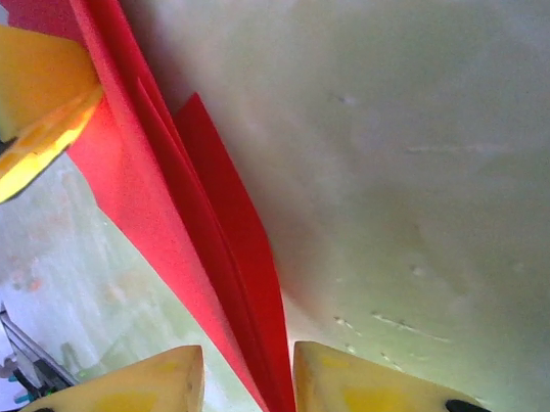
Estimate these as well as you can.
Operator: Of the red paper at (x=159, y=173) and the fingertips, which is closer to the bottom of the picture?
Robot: the fingertips
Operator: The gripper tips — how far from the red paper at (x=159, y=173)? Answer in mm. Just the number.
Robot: 52
